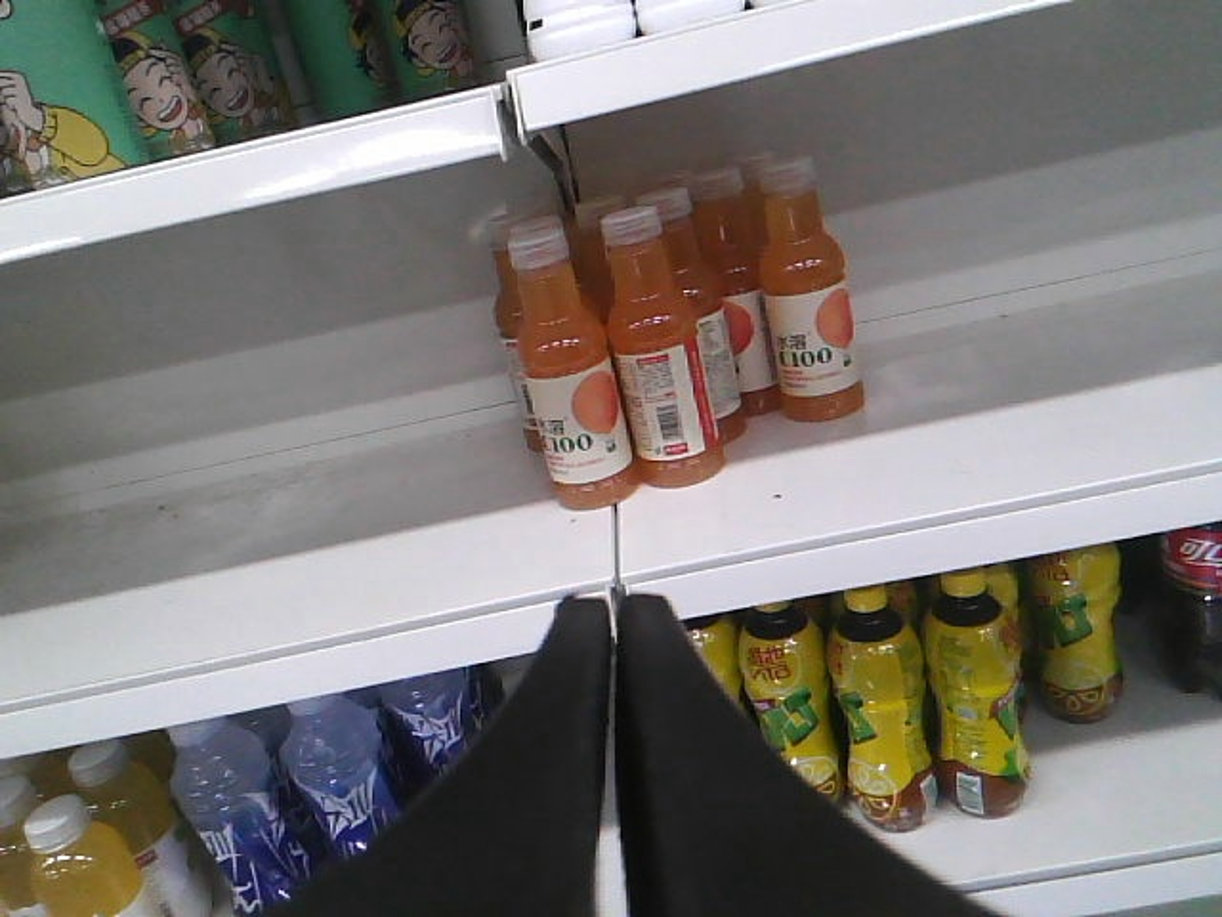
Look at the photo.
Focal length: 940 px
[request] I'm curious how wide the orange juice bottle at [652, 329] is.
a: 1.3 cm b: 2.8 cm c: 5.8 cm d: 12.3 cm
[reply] c
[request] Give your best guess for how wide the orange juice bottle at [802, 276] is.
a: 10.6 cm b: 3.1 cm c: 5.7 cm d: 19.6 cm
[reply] c
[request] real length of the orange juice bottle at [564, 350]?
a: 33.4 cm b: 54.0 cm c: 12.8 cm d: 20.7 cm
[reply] d
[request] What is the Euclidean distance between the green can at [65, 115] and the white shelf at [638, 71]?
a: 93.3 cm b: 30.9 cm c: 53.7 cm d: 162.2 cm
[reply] b
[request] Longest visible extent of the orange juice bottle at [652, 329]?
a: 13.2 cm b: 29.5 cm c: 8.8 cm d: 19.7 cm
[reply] d
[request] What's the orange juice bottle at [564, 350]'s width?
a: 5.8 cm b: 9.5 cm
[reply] a
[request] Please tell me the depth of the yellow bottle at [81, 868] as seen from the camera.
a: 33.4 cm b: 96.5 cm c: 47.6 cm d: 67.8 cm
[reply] d
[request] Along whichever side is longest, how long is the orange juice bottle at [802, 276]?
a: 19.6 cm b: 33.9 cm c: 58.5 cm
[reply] a
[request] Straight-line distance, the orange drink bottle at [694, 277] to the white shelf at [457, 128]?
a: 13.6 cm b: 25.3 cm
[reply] b
